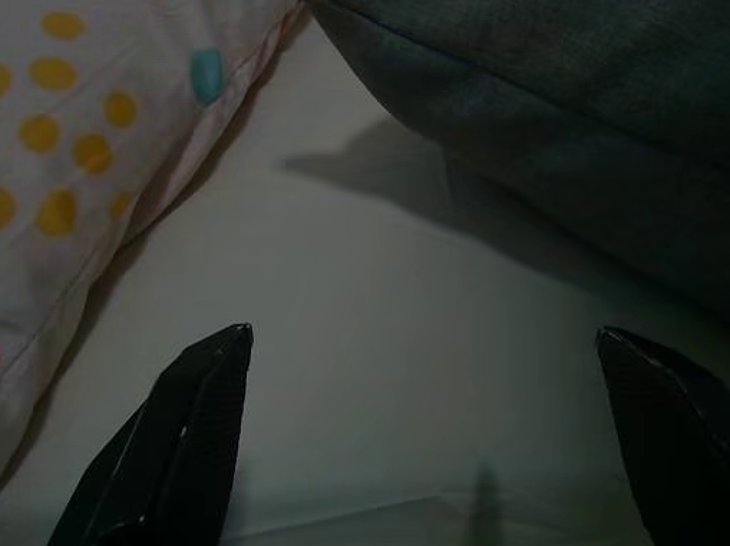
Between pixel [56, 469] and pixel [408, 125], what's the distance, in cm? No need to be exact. Around 19 cm.
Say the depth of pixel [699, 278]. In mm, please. Around 203 mm.
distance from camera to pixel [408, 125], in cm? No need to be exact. Around 25 cm.
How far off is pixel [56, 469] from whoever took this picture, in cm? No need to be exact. Around 20 cm.
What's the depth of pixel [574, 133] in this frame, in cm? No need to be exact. Around 20 cm.
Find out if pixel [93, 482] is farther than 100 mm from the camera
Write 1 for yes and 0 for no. 0
